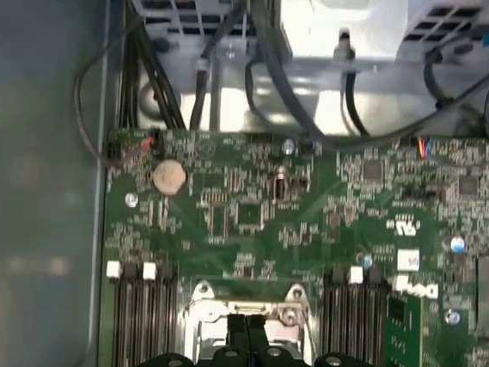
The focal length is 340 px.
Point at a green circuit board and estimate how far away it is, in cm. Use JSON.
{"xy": [255, 215], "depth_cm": 20.6}
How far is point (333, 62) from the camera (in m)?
0.132
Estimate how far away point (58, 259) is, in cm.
16.1
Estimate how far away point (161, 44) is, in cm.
22.5
